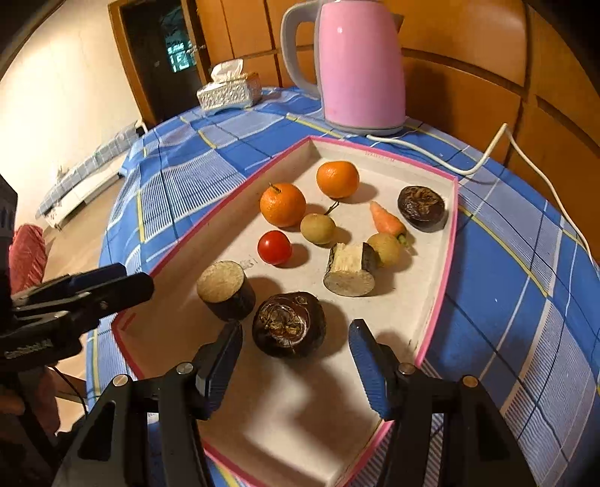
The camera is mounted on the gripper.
what depth is the cherry tomato near [275, 247] at
Answer in millimetres. Digits only. Answer: 168
300 millimeters: is the pink-rimmed white tray near [439, 300] farther than that from the camera? Answer: No.
For the log: distance between the pink electric kettle near [360, 67] and the small carrot near [386, 219] in millimetres? Digits only. Answer: 248
